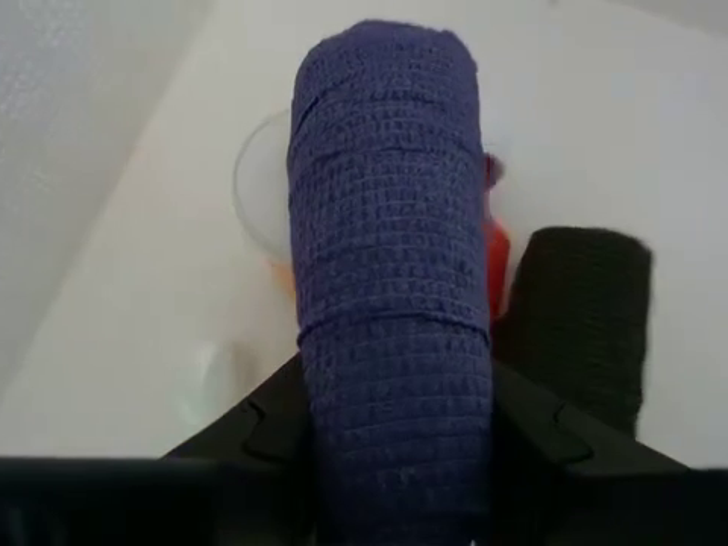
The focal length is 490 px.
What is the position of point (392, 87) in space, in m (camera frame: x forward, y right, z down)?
(0.080, 0.004, -0.030)

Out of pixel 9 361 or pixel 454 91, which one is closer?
pixel 454 91

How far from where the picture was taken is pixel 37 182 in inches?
6.77

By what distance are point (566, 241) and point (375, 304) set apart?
0.393 ft

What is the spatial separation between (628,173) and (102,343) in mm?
216

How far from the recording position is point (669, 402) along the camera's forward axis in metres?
0.19

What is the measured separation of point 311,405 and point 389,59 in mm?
57

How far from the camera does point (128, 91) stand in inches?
7.53

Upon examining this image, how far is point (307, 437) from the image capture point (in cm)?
6.8

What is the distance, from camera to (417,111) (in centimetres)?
8.0

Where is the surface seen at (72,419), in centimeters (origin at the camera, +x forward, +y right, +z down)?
(17.1, -10.8, 5.4)

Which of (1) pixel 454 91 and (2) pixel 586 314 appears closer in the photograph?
(1) pixel 454 91

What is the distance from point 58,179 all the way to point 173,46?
7.4cm

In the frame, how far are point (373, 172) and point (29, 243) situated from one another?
16.3 cm

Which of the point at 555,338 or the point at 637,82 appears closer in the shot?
the point at 555,338

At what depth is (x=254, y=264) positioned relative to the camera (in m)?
0.19

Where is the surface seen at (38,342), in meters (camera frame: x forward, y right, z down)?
(0.178, -0.126, 0.027)

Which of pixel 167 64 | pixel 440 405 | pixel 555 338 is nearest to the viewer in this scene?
pixel 440 405

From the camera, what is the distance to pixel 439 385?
6.9 centimetres

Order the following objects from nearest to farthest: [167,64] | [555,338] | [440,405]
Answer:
[440,405], [555,338], [167,64]

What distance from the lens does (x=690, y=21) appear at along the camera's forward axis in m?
0.22

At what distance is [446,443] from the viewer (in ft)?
0.22
